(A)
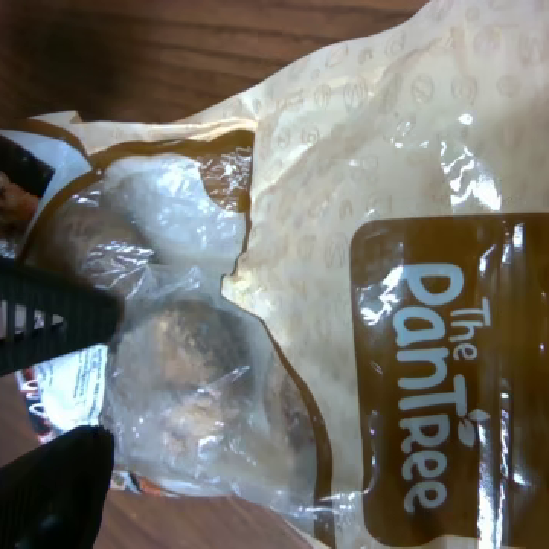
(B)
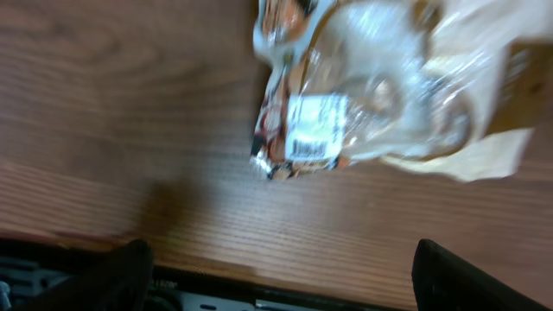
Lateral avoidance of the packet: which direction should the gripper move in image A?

Left.

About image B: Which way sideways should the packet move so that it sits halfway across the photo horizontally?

Left.

